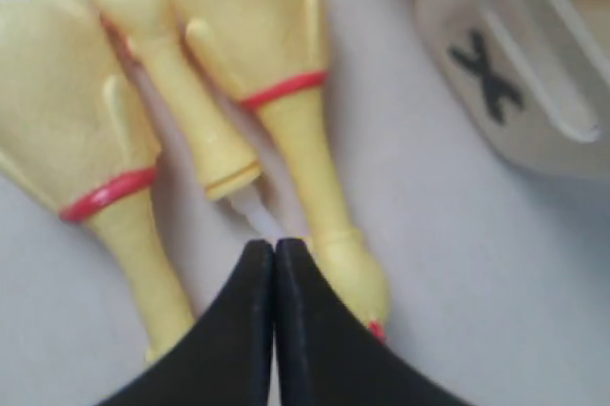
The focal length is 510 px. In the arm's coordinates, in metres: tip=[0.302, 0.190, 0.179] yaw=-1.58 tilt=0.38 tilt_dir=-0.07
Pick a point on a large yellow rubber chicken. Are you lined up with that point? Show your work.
Large yellow rubber chicken: at (33, 77)
Spot straight below the gripper: (259, 203)
Gap right in the image ≈ -0.107 m
Gap up in the image ≈ 0.062 m
Image right, in the arm's axes = (cos(yaw), sin(yaw)) = (cos(-1.58), sin(-1.58)) = (-0.009, -1.000)
Image up, in the arm's axes = (-sin(yaw), cos(yaw)) = (1.000, -0.009)
Move = gap right × image right + gap up × image up = -0.107 × (-0.009, -1.000) + 0.062 × (1.000, -0.009) = (0.063, 0.106) m
Target = tip + move = (0.302, 0.190) + (0.063, 0.106) = (0.365, 0.296) m
Distance to move = √(0.063² + 0.106²) = 0.123 m
Lined up (within 0.02 m)? 0.123 ≥ 0.02, so no
